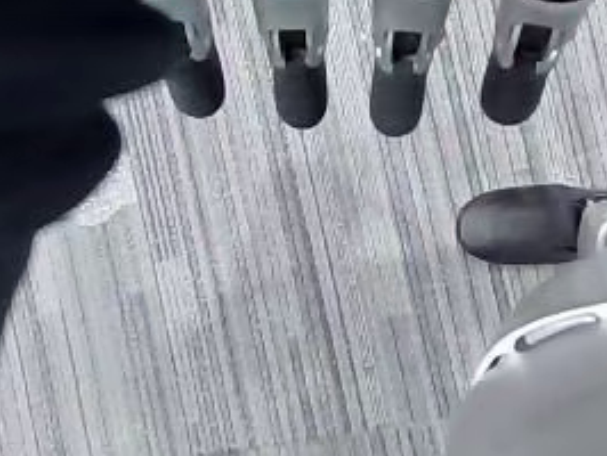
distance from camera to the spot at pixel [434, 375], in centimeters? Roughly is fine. 62 centimeters.
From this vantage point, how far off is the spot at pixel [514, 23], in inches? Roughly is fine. 6 inches.
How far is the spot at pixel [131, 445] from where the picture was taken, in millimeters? 693 millimeters.
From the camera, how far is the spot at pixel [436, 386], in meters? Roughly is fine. 0.62 meters.
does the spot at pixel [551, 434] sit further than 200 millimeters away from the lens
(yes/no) No.
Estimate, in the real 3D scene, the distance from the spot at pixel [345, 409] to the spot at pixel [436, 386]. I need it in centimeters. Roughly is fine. 8 centimeters.
